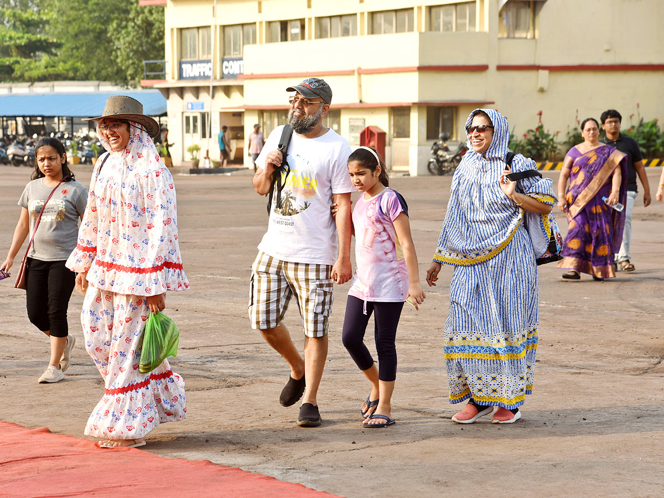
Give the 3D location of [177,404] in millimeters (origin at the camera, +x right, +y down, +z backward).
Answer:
(-834, 840, -5520)

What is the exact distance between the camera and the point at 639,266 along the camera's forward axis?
42.3 feet

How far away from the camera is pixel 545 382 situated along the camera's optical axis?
6.81 m

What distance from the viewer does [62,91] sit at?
58500 mm

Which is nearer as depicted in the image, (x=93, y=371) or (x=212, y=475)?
(x=212, y=475)

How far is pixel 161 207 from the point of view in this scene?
5289 millimetres

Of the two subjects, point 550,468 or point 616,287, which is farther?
point 616,287

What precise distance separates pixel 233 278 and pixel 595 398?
20.3ft

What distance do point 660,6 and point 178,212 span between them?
2347 centimetres

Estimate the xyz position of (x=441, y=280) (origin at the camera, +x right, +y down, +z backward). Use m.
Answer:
(1.27, 0.37, -11.81)

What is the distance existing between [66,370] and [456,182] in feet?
10.0

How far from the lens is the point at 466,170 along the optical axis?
19.4 feet

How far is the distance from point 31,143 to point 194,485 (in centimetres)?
4194

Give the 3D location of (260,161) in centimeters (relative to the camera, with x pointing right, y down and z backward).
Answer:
(-40, -49, -576)

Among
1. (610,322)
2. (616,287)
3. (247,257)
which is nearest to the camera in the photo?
(610,322)

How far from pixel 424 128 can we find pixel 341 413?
29794 mm

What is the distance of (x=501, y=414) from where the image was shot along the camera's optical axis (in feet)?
19.0

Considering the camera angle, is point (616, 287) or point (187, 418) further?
point (616, 287)

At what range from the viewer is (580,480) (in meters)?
4.67

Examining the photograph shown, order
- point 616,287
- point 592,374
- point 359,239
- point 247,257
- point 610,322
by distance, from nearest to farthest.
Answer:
point 359,239 < point 592,374 < point 610,322 < point 616,287 < point 247,257

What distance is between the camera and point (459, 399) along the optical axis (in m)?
5.87

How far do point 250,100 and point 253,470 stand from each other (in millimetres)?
37847

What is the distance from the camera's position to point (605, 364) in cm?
734
